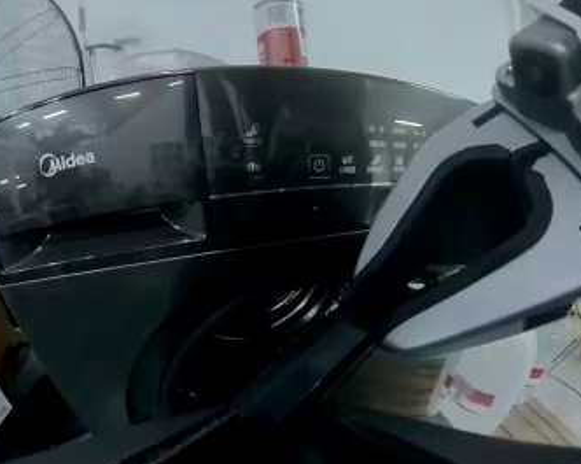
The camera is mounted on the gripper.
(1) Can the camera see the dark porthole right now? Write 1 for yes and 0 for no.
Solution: 1
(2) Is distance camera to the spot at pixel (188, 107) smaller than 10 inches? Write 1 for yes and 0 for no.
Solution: 1
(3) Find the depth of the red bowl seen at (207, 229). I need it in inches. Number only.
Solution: Not in view
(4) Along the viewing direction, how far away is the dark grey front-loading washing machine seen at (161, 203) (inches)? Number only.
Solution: 7.3
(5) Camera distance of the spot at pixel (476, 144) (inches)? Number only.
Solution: 4.0
